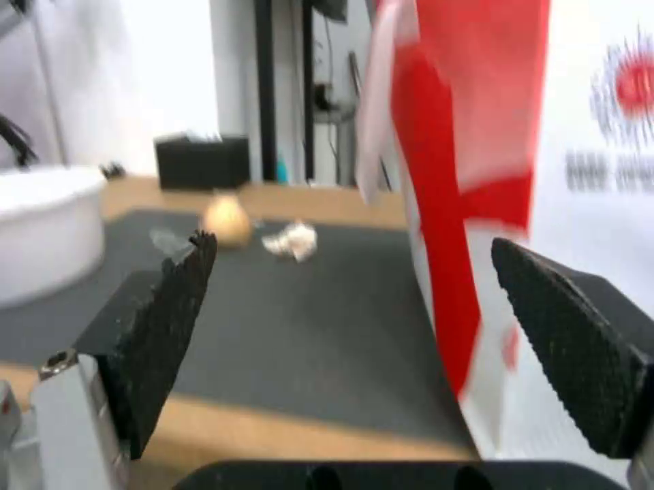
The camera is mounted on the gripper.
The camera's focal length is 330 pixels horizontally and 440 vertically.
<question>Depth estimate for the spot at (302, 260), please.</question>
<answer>52.6 cm</answer>
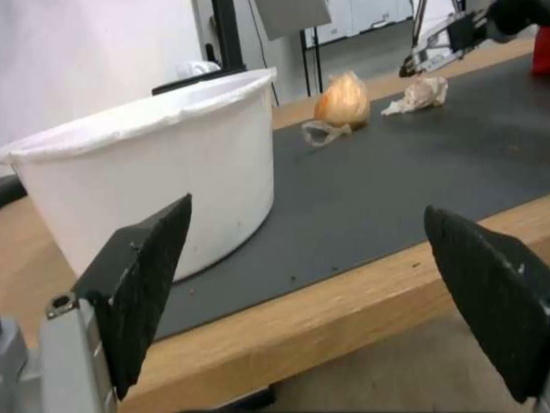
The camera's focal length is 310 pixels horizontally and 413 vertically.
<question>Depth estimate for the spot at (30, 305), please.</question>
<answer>25.9 cm</answer>
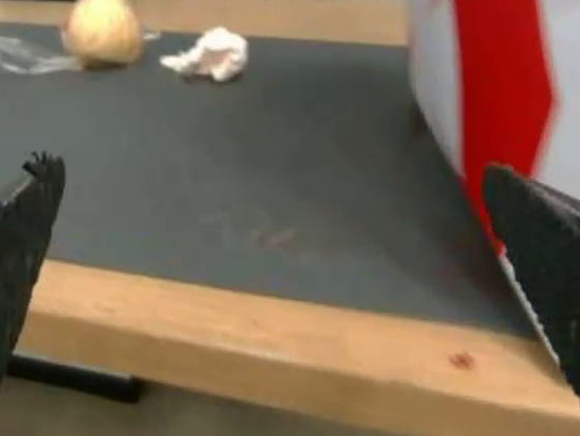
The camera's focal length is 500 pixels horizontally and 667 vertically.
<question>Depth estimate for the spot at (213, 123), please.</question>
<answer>42.0 cm</answer>
